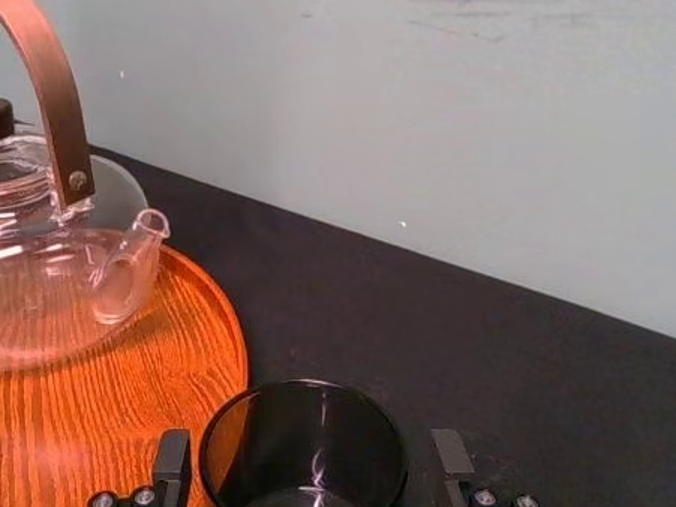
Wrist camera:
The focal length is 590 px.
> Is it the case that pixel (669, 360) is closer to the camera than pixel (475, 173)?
yep
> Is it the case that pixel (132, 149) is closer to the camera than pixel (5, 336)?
nope
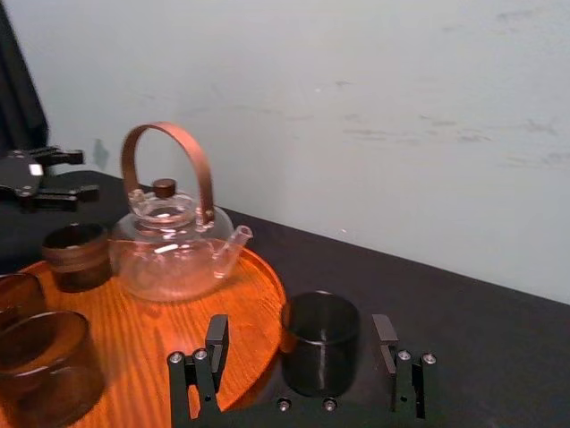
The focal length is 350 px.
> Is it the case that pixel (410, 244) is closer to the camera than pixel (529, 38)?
nope
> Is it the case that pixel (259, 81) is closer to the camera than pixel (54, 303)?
nope
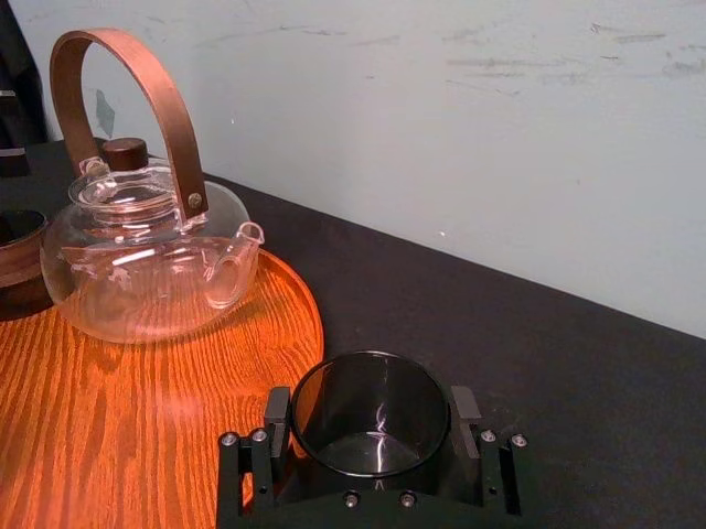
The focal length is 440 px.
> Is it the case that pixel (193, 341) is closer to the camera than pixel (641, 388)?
nope
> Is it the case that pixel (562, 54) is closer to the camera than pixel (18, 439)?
nope
